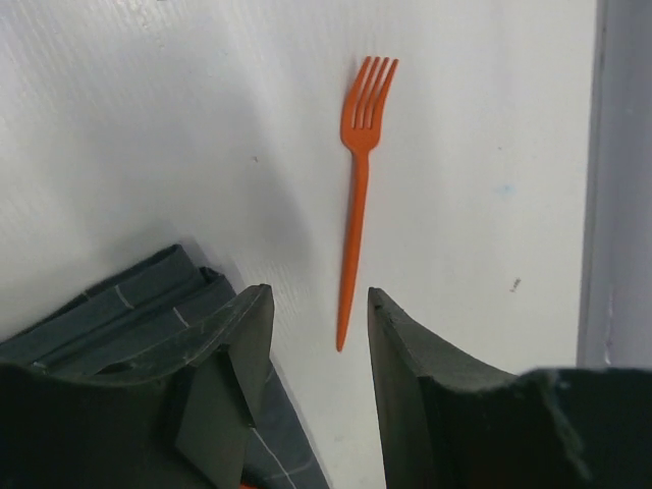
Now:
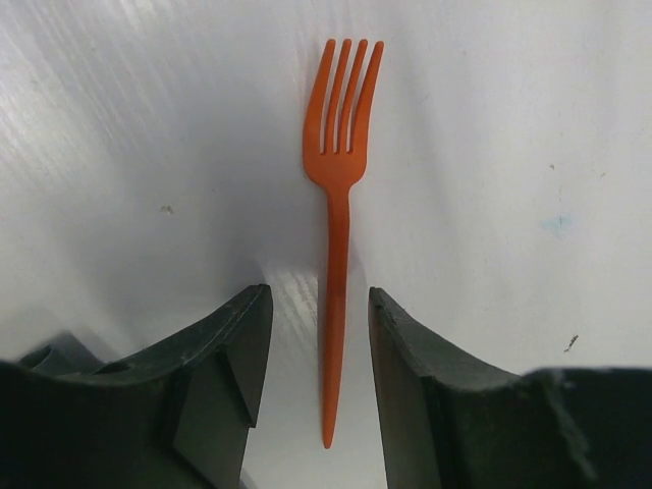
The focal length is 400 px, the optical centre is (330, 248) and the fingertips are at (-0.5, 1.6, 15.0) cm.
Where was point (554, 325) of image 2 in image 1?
[503, 270]
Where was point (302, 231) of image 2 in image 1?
[335, 180]
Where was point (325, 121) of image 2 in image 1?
[356, 107]
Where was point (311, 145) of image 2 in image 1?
[346, 121]
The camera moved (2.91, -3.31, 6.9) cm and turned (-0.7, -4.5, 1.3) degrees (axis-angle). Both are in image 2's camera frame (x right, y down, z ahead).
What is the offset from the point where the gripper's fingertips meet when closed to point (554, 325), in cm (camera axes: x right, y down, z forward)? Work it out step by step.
Same point in image 1: (503, 270)
Lens distortion: small
Without the rotation = (503, 270) rotated by (0.7, 4.5, -1.3) degrees = (542, 261)
Shift in y = 261 - 325 = -64 px
Pixels from centre = 261 - 248 = 13 px
Depth = (focal length × move down - pixels from centre × move ahead) / shift = (400 × (-3.31) - 13 × 6.9) / (-64) = (-1324 - 89.7) / (-64) = -1413.7 / (-64) = 22.1 cm
Right of the camera ≈ 12.6 cm
Down from the camera ≈ 4.3 cm
From the fingertips = (right, down, depth) - fingertips = (12.6, 4.3, 22.1) - (-0.5, 1.6, 15.0) = (13.1, 2.7, 7.1) cm
If I closed now, would that point be between the fingertips? no
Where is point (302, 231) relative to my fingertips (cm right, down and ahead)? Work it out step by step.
Same point in image 1: (335, 180)
Lens distortion: small
Without the rotation = (335, 180) rotated by (0.7, 4.5, -1.3) degrees = (365, 174)
Shift in x = 365 - 302 = 63 px
Pixels from centre = 365 - 330 = 35 px
Depth = (focal length × move right - pixels from centre × move ahead) / shift = (400 × 2.91 - 35 × 6.9) / 63 = (1164 - 241.5) / 63 = 922.5 / 63 = 14.6 cm
Right of the camera = (x - centre x) × depth / focal length = (302 - 330) × 14.6 / 400 = -1.0 cm
Down from the camera = (y - centre y) × depth / focal length = (231 - 248) × 14.6 / 400 = -0.6 cm
From the fingertips = (right, down, depth) - fingertips = (-1.0, -0.6, 14.6) - (-0.5, 1.6, 15.0) = (-0.5, -2.2, -0.4) cm
If I closed now, would that point be between the fingertips? no
